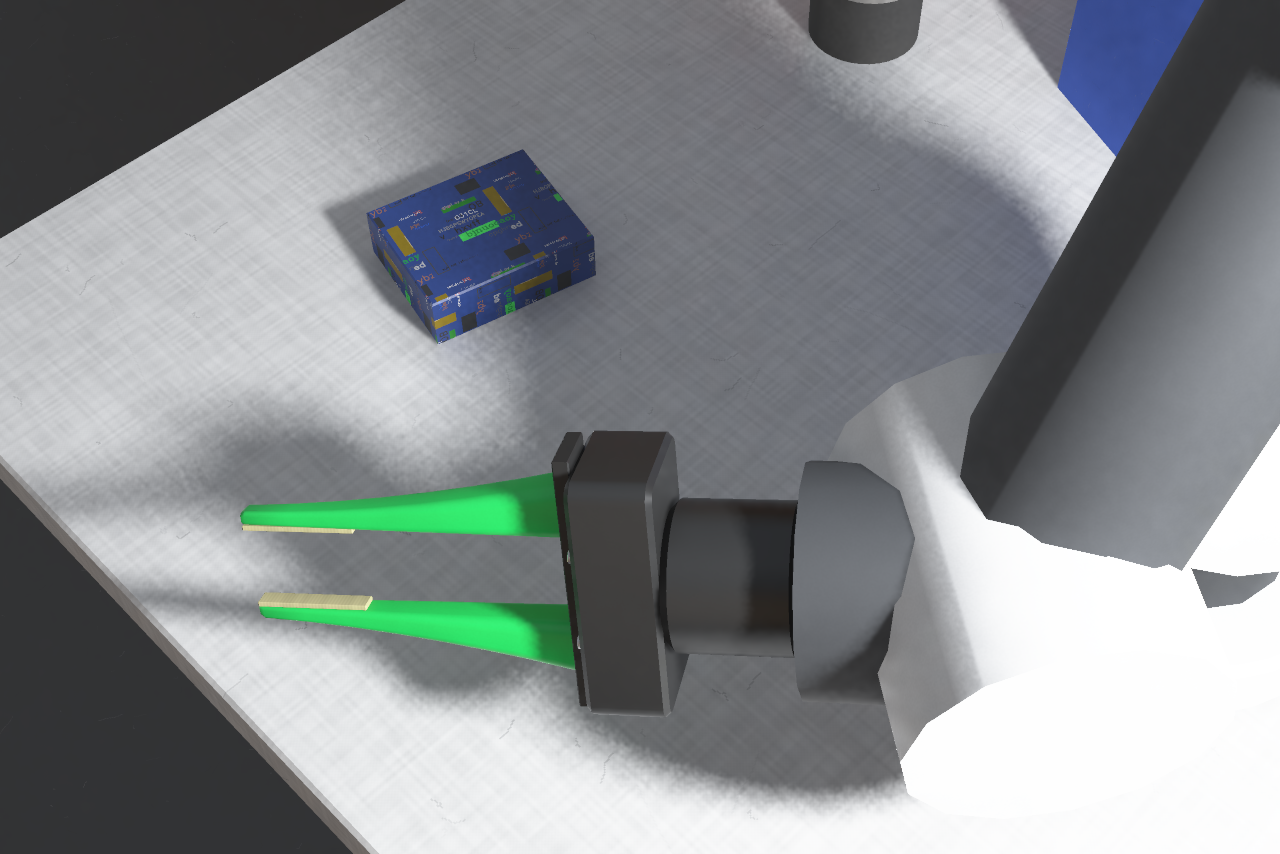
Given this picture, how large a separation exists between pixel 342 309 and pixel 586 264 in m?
0.118

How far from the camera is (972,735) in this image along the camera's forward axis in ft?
1.709

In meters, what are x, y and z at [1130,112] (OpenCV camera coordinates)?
(0.242, -0.155, 0.848)

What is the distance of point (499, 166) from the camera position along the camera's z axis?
2.738 feet

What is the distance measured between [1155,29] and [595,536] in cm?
41.8

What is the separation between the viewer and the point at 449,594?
71.6cm

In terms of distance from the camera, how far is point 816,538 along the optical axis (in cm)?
54.4

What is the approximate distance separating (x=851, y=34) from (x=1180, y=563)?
1.496 feet

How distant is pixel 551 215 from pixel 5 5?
156.8 centimetres

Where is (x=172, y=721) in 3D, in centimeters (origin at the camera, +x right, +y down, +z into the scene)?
(-41.1, 25.9, 150.9)

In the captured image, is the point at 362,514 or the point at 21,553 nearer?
the point at 362,514

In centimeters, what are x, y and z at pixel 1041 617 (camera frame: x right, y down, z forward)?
(11.7, 5.6, 50.1)

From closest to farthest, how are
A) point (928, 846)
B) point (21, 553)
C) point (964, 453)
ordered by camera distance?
point (964, 453) → point (928, 846) → point (21, 553)

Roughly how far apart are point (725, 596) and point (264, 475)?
0.276 m

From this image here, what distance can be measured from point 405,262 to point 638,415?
0.430ft

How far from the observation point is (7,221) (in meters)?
1.894

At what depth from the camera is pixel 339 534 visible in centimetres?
73.6

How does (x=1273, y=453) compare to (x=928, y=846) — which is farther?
(x=928, y=846)

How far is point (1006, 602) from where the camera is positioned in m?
0.508

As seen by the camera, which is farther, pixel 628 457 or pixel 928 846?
pixel 928 846

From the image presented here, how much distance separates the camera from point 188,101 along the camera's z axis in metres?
2.013

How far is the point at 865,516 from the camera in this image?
54.6 centimetres

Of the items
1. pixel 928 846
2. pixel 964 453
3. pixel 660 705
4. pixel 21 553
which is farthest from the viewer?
pixel 21 553
